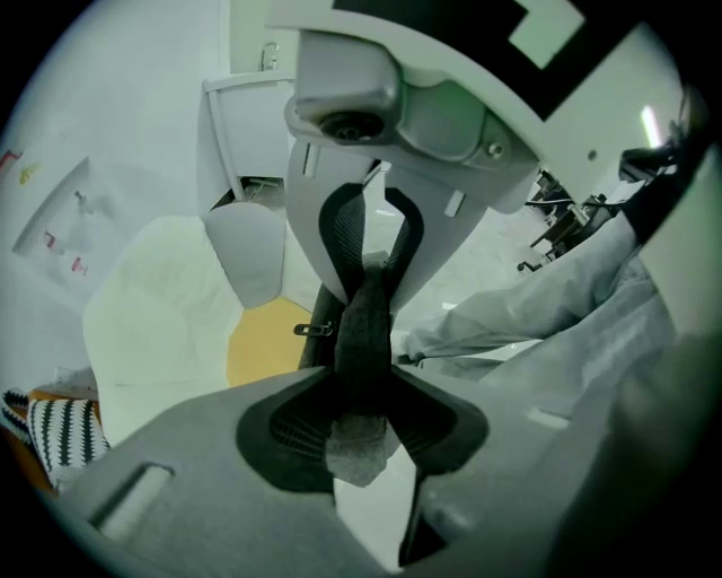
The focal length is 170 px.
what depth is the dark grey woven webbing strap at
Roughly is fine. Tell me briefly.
It's 86 millimeters away.
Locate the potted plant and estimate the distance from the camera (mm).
I can't see the potted plant here.
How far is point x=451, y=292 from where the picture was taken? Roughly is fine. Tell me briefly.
Its depth is about 974 millimeters.
